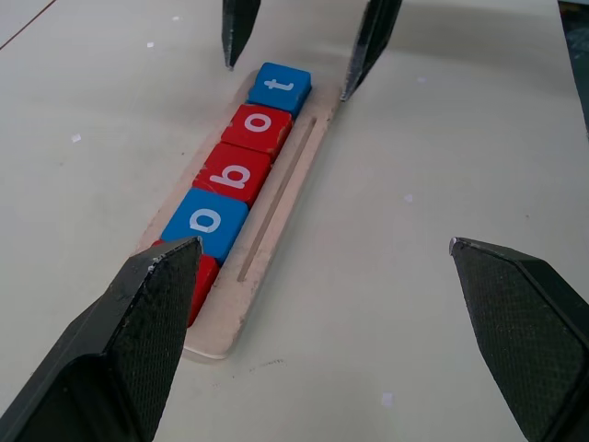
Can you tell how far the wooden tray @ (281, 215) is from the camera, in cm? 17 cm
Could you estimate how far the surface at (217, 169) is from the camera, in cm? 18 cm
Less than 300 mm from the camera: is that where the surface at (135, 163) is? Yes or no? yes
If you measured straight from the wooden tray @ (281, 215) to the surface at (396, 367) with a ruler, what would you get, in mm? 81 mm
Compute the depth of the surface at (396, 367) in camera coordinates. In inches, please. 5 in
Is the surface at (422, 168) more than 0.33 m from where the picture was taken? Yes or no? no
